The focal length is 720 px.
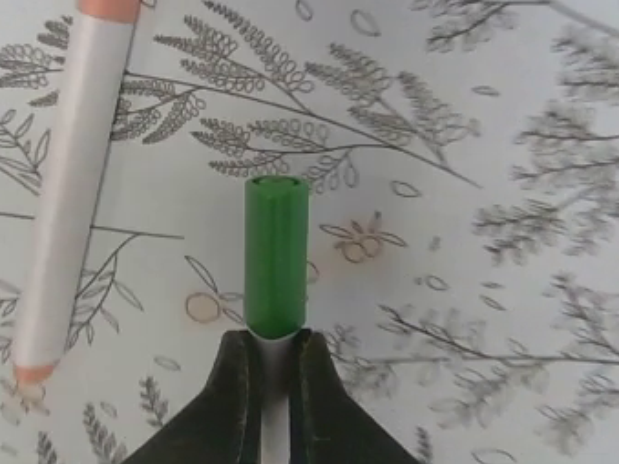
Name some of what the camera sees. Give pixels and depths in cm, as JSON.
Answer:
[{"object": "green cap", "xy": [278, 269], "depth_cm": 13.6}, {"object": "orange-capped pen", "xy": [90, 201], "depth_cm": 17.1}, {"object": "table", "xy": [181, 331], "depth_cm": 17.9}]

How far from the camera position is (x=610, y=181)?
0.517 feet

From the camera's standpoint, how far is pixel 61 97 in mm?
162

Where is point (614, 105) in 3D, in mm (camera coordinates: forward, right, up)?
(152, 64, 26)

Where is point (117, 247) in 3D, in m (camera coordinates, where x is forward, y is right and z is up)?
(0.174, -0.047, -0.004)

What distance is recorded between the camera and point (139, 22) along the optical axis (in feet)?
0.52

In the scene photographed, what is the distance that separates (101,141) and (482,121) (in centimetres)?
8.6

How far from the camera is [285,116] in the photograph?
0.16m

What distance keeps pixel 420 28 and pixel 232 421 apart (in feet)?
0.31

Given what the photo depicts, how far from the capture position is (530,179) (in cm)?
15.9

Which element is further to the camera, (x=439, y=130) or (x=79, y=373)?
(x=79, y=373)

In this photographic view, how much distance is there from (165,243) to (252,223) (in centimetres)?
4.4

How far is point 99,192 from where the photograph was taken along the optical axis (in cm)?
17.0

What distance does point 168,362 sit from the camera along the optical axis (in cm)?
18.3

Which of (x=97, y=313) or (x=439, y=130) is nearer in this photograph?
(x=439, y=130)

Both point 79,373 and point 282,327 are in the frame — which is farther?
point 79,373

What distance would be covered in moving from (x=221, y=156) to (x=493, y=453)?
0.10m

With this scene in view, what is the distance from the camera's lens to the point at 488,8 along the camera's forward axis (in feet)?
0.49
